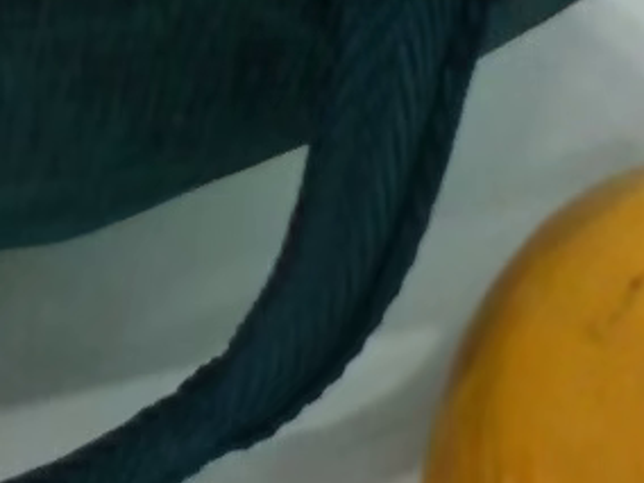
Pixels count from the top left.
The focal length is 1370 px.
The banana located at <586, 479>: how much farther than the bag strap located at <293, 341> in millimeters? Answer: The gap is 47 mm.
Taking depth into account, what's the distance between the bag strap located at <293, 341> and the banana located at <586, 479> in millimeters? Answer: Straight line: 69 mm.
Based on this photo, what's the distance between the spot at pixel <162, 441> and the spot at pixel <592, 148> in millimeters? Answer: I'd say 136 mm.
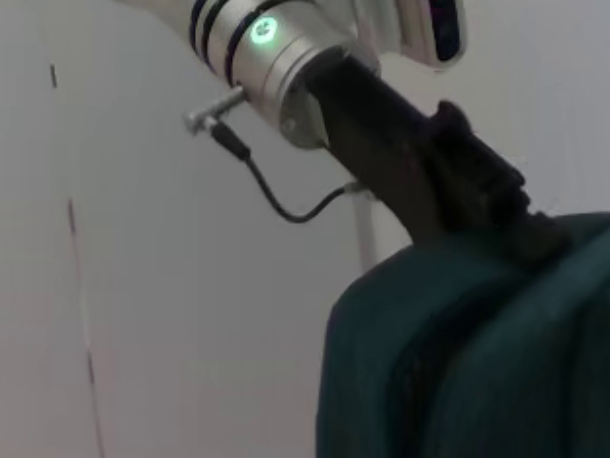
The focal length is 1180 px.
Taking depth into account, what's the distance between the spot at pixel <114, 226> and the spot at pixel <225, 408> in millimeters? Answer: Straight line: 278 mm.
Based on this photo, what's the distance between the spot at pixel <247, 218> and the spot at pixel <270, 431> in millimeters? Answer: I'd say 281 mm.
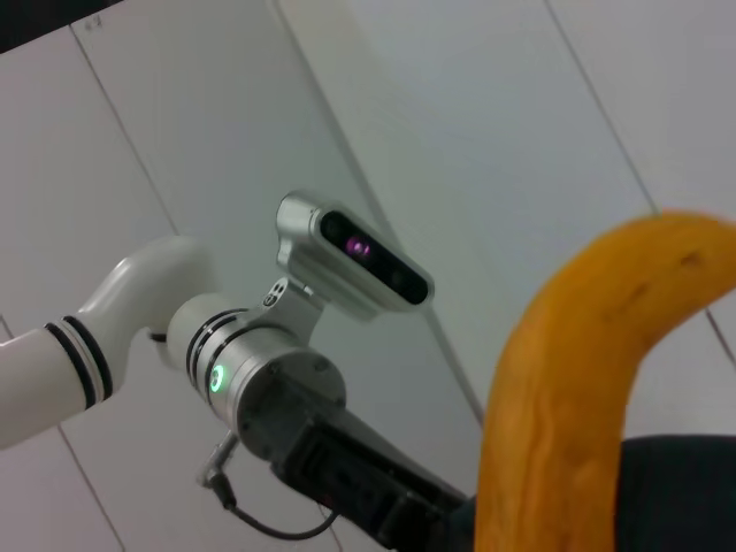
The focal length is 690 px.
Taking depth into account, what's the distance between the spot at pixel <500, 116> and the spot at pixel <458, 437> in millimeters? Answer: Straight line: 841 mm.
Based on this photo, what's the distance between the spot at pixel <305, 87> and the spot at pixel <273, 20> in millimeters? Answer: I'd say 153 mm.
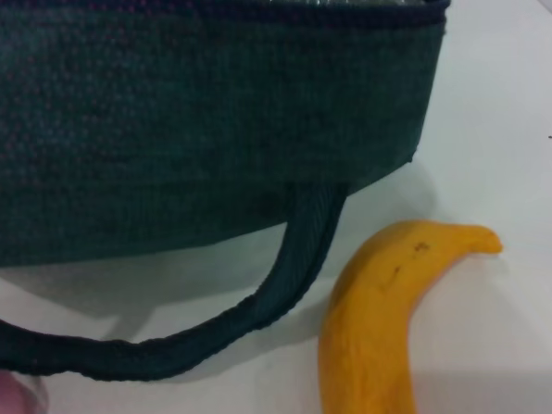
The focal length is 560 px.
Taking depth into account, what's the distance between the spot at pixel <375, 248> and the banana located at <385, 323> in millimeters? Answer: Straight line: 40 mm.
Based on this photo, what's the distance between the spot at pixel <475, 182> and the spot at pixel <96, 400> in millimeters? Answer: I'd say 228 mm.
